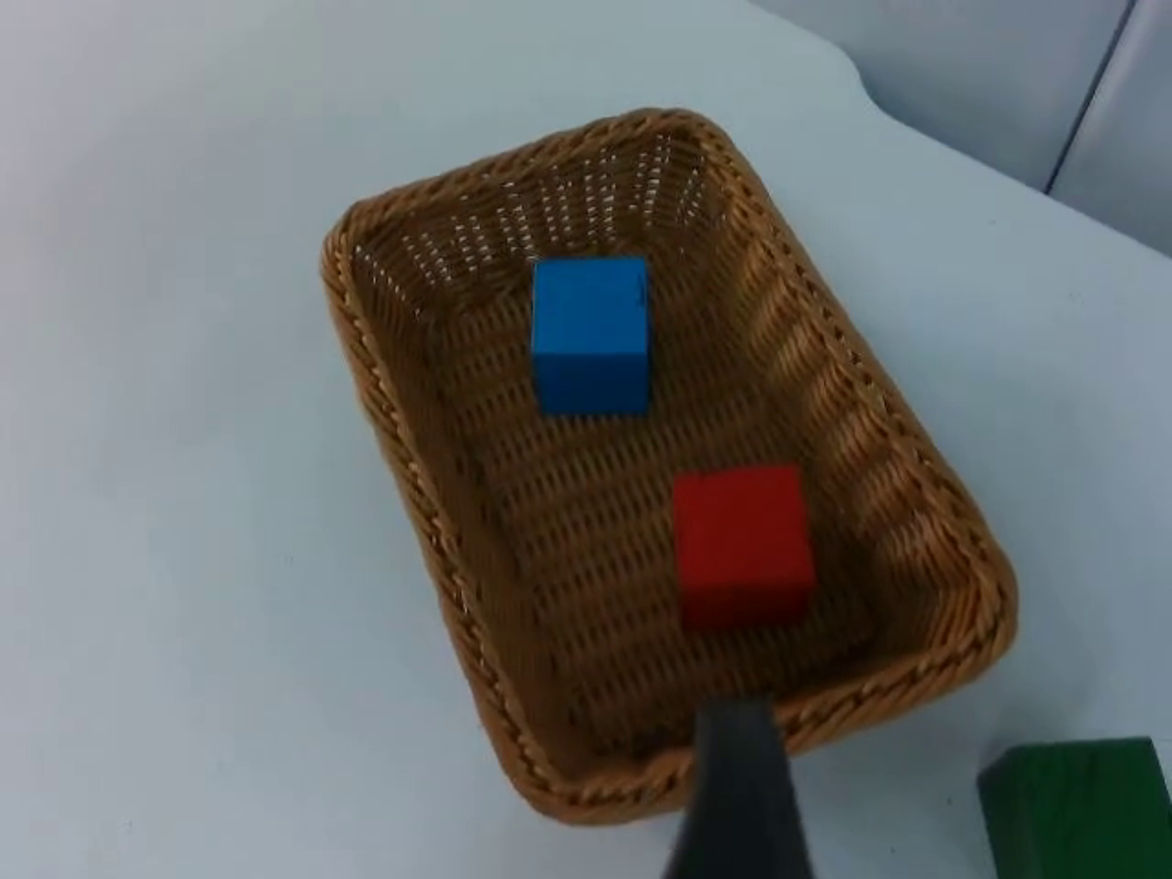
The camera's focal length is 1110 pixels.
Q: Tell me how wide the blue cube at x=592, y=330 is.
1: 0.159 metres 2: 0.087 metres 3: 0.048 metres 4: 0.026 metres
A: 3
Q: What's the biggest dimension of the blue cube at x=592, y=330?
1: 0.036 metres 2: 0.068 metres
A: 2
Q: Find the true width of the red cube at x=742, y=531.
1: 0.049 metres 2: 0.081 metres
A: 1
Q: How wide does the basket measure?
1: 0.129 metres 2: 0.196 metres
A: 2
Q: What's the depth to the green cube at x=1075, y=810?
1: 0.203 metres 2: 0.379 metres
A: 2
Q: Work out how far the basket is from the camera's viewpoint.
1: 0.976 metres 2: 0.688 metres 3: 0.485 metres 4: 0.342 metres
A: 3
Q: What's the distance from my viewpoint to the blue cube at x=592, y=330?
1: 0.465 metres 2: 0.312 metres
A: 1
